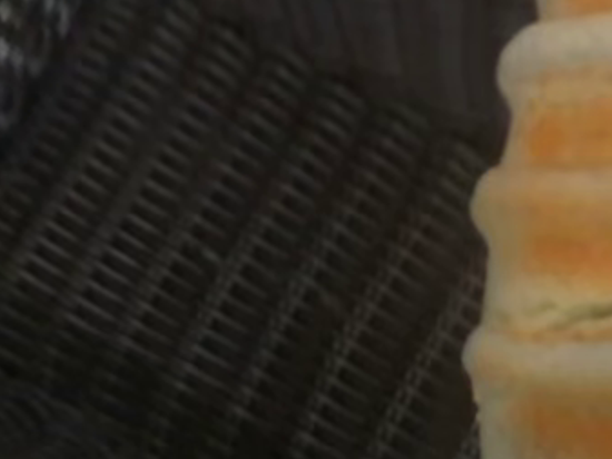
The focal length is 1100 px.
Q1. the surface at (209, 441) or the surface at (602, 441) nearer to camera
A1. The surface at (602, 441)

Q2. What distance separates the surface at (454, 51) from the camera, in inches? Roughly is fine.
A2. 11 inches

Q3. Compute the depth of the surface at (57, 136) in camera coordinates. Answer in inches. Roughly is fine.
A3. 14 inches

